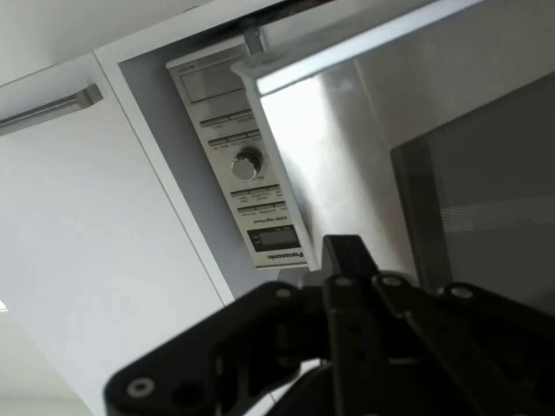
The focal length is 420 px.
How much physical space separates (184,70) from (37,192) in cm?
27.9

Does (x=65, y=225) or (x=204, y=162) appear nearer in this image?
(x=204, y=162)

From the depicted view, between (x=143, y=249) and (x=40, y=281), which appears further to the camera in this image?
(x=40, y=281)

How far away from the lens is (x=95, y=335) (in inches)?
27.14

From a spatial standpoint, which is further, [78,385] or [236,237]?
[78,385]

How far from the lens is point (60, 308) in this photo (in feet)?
2.203

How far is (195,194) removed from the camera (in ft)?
1.596

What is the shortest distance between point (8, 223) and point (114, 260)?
0.161 metres

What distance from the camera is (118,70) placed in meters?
0.404

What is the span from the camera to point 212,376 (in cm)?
8.9

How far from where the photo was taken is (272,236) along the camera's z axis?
50.1cm

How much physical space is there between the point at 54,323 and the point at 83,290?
134 mm

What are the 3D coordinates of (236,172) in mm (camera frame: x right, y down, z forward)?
(-43, -38, 447)

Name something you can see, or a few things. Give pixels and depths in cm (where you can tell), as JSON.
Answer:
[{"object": "microwave door", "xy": [346, 156]}, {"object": "white cabinet door", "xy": [80, 220], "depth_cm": 54.3}, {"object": "dark window", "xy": [532, 178]}, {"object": "bar handle", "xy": [34, 116], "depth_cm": 42.0}]

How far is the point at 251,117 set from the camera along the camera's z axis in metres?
0.411

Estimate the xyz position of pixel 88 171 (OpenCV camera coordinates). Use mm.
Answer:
(-222, -43, 492)

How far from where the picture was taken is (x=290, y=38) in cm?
38.5

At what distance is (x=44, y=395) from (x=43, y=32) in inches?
53.19
